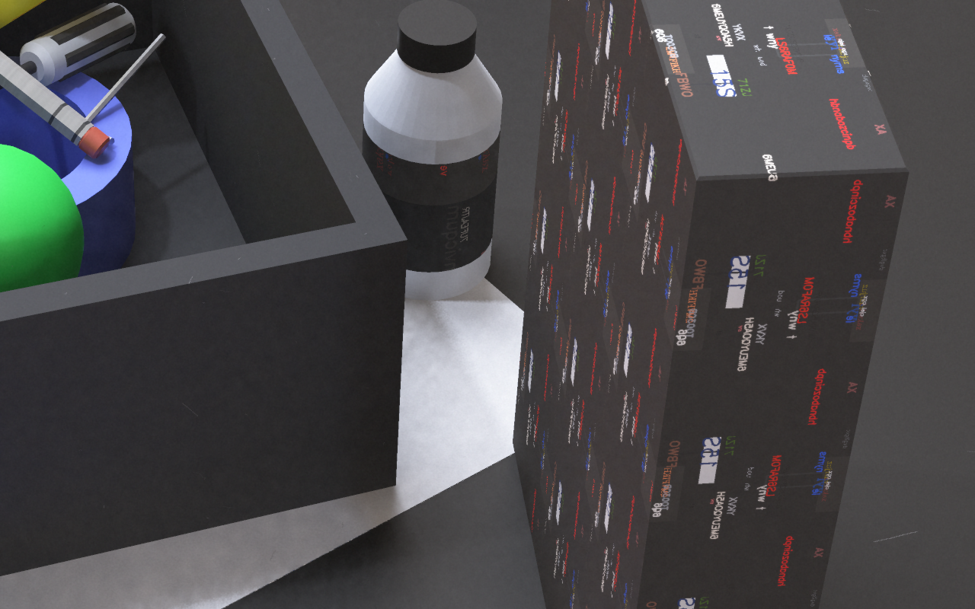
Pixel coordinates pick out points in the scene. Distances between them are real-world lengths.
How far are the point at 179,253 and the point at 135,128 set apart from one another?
0.084m

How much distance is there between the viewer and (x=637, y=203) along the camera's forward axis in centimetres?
74.4

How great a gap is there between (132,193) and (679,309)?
41.7cm

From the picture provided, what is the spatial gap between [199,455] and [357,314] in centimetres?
7.8

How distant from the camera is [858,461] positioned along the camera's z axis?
101.1 centimetres

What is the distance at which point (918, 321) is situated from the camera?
1074 millimetres

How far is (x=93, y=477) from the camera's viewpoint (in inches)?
36.53

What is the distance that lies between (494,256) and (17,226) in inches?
8.87

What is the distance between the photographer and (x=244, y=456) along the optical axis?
94.8cm

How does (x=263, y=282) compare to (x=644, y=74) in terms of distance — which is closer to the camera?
(x=644, y=74)

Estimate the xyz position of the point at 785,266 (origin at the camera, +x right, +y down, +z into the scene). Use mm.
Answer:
(78, -10, 692)

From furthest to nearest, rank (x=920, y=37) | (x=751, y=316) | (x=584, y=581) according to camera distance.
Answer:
(x=920, y=37) → (x=584, y=581) → (x=751, y=316)

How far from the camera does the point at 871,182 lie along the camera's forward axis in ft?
2.220

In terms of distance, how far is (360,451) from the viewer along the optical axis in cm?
96.9

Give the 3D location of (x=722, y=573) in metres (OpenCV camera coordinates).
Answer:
(0.068, 0.078, 0.770)

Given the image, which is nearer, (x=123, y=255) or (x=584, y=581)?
(x=584, y=581)

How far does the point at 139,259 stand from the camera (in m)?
1.070
